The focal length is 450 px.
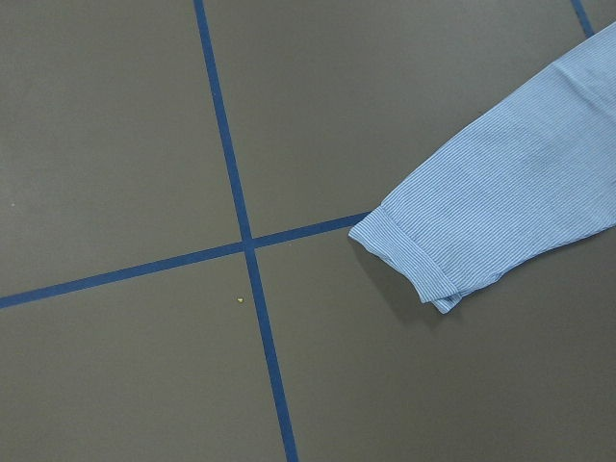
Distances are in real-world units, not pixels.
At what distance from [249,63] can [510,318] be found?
36.4 cm

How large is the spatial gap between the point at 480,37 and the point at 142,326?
453 millimetres

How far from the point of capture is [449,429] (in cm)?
39.2

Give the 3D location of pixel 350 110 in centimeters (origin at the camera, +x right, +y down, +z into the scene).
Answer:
(4.3, -12.7, 46.1)

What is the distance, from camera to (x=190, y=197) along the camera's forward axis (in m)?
0.44

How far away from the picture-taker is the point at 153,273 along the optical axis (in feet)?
1.40

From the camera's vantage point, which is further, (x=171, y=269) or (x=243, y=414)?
(x=171, y=269)

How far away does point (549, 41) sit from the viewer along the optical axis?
475 millimetres

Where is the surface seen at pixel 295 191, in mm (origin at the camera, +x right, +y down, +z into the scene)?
(-12, -42, 443)

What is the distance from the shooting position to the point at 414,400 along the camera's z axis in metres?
0.40

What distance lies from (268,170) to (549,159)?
0.917ft

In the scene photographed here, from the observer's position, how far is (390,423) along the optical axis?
394mm

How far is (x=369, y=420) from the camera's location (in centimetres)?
39.4

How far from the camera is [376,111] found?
0.46 metres

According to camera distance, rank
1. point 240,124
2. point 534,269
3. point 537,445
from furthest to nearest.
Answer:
1. point 240,124
2. point 534,269
3. point 537,445

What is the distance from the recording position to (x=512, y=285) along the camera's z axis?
0.42 m

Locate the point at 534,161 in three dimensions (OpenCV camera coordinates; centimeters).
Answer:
(22.4, -7.2, 44.3)

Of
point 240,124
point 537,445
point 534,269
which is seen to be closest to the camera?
point 537,445

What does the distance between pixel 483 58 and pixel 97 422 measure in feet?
1.70

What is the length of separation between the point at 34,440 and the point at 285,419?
0.735 ft

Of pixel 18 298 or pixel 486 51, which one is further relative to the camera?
pixel 486 51

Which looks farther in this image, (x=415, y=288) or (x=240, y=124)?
(x=240, y=124)
